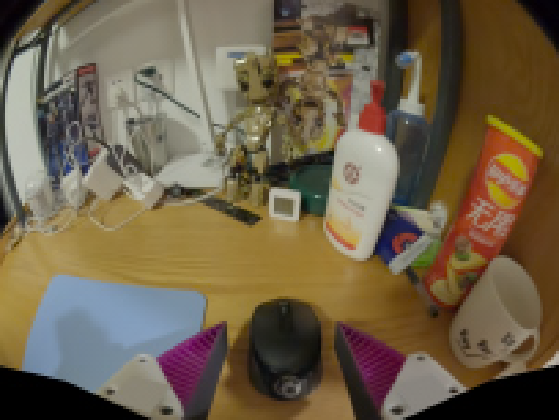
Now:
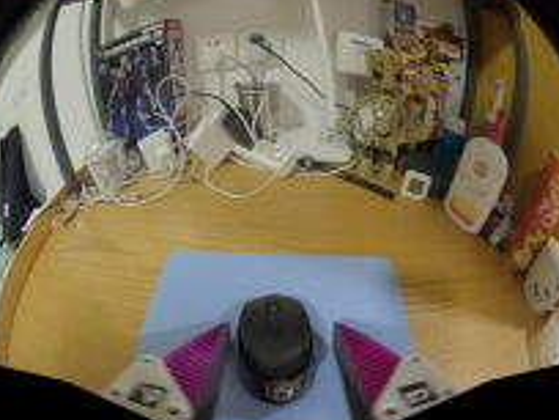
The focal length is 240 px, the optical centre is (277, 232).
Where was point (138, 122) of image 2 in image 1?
[64, 159]
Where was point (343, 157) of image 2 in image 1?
[216, 181]
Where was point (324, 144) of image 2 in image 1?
[204, 168]
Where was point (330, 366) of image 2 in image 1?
hidden
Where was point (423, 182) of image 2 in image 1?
[292, 200]
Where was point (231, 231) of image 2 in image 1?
[92, 261]
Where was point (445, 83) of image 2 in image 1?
[348, 78]
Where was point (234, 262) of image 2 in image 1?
[83, 286]
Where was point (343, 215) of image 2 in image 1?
[184, 245]
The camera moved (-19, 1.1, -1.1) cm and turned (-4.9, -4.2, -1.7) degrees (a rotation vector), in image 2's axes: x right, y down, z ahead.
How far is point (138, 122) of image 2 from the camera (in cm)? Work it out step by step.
Match in image 1: (64, 159)
Lens distortion: too large to triangulate
Estimated depth ≈ 40.9 cm
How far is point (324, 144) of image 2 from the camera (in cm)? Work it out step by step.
Match in image 1: (204, 168)
Lens distortion: too large to triangulate
Estimated depth ≈ 43.1 cm
